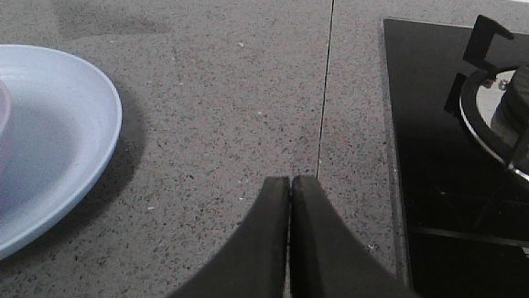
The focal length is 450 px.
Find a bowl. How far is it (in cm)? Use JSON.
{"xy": [6, 126], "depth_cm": 26.2}
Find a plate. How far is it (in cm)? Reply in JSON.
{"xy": [66, 102], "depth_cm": 35.1}
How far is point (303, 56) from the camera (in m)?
0.443
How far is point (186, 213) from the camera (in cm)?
28.9
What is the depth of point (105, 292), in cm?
24.4
